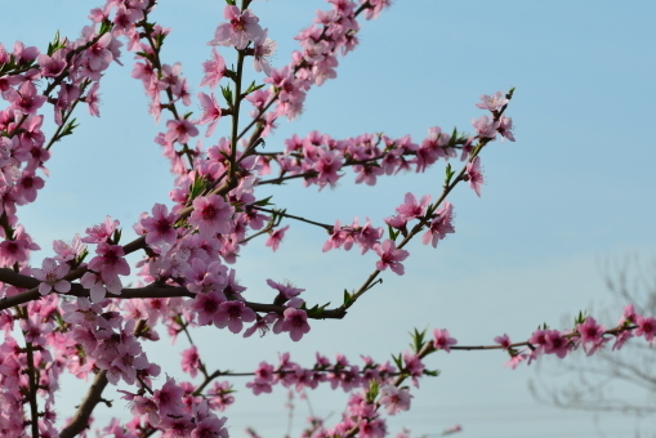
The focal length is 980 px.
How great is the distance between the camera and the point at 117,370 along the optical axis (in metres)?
3.73

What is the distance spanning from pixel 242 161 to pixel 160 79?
24.4 inches

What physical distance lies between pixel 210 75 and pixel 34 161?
99 centimetres

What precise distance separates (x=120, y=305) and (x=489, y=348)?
7.24ft

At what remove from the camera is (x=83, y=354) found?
4.98 m

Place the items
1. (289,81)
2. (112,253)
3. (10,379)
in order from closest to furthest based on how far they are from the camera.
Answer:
(112,253)
(10,379)
(289,81)

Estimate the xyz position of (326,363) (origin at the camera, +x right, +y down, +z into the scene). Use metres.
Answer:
(-0.01, 0.85, 5.74)

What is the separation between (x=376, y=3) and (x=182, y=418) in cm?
321

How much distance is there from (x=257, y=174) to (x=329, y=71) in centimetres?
74

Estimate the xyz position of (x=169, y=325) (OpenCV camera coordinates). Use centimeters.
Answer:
(-93, 62, 565)

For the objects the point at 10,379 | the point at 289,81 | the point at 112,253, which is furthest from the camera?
the point at 289,81

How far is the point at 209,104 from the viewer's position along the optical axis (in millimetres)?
4365

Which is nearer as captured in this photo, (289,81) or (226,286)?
(226,286)

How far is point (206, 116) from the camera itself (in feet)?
14.7

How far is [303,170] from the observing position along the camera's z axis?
19.4 ft

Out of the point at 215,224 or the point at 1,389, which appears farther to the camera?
the point at 1,389

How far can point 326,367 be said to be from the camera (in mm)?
5724

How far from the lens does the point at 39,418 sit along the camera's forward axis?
472 cm

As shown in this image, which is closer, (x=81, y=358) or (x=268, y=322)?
(x=268, y=322)

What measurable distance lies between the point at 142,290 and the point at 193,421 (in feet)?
1.81

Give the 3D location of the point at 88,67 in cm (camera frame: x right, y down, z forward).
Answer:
(-115, -73, 464)

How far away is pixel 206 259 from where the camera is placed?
3.65 m

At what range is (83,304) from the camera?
3.62 meters
